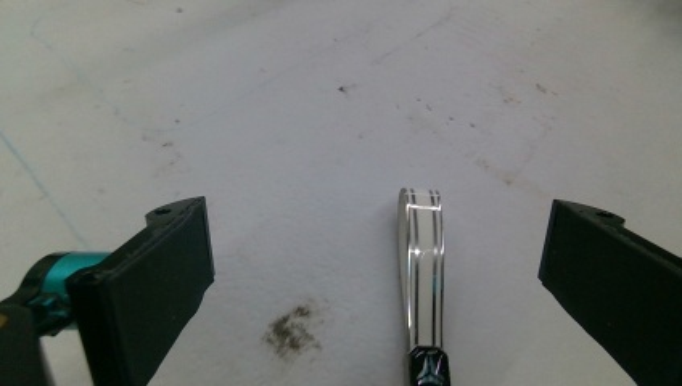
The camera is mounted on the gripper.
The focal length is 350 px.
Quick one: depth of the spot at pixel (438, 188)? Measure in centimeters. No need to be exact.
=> 20 cm.
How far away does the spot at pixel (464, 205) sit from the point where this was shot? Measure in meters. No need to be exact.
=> 0.19 m.
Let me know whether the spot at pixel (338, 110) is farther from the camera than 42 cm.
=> No.
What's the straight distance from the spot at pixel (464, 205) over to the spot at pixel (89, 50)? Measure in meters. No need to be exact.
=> 0.27 m.
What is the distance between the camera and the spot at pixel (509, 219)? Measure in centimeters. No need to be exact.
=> 19 cm.
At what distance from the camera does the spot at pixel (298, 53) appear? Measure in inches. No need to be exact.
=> 10 in.
